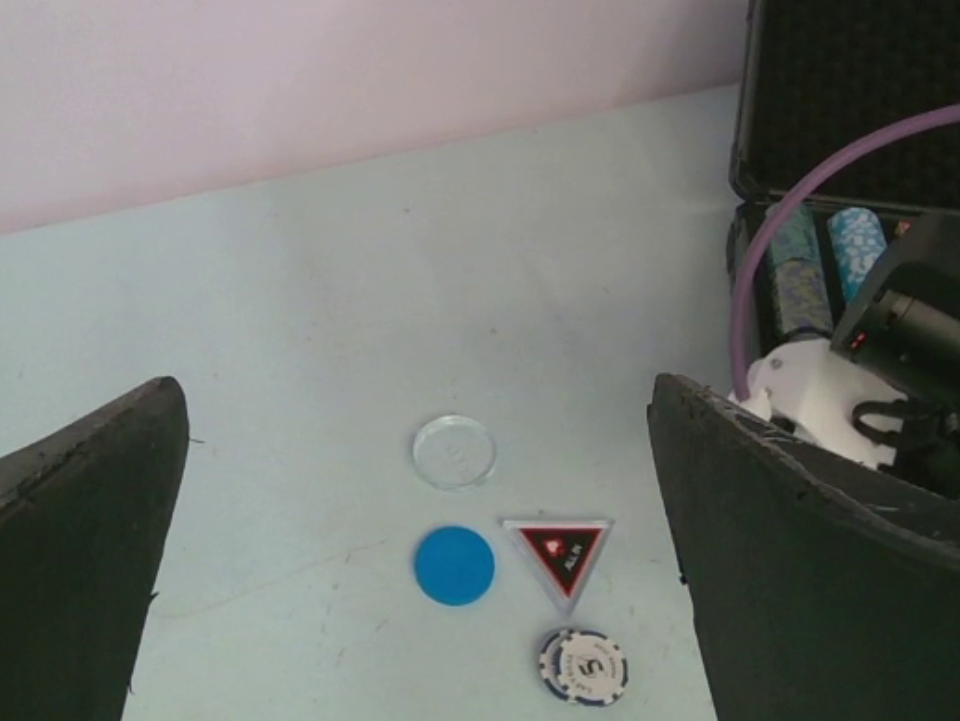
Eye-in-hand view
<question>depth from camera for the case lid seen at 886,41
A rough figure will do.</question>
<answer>64 cm</answer>
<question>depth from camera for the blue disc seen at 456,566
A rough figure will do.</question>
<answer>50 cm</answer>
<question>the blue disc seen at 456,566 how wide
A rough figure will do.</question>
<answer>5 cm</answer>
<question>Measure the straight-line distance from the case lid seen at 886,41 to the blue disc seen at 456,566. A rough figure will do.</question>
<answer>54 cm</answer>
